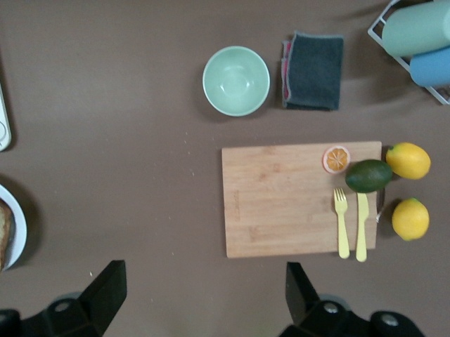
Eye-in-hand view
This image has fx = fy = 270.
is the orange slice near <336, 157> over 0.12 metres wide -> no
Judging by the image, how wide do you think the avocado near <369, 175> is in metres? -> 0.081 metres
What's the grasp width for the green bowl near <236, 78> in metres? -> 0.120 metres
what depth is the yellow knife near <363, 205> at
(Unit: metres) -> 0.572 metres
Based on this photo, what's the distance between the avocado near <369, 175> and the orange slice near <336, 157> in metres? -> 0.072 metres
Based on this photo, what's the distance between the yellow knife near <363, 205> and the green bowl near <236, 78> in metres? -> 0.371 metres
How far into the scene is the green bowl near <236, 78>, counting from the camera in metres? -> 0.521 metres
